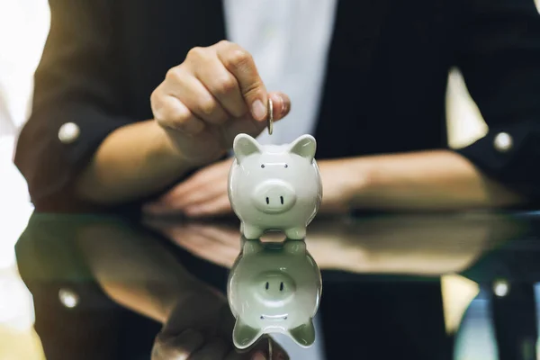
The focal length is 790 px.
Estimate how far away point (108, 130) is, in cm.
68.0
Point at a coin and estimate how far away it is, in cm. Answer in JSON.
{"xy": [270, 116], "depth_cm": 51.1}
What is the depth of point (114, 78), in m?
0.75
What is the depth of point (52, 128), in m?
0.67
